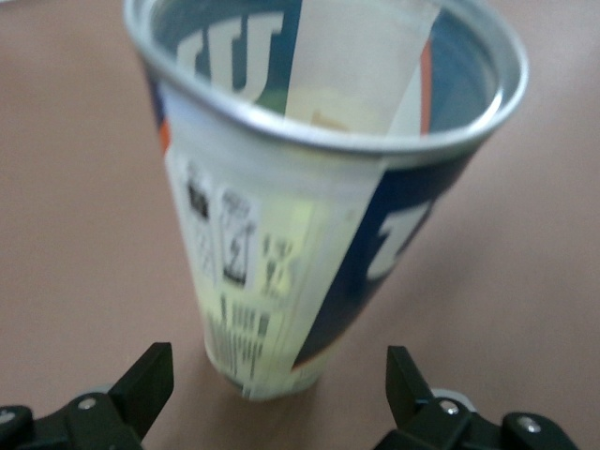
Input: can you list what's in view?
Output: a plastic cup, a brownish surface, gripper fingers
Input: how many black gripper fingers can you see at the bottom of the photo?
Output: there are two black gripper fingers.
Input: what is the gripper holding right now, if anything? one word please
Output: nothing
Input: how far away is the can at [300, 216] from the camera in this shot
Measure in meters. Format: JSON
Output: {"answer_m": 0.079}
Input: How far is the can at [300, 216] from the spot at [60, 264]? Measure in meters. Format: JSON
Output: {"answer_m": 0.238}
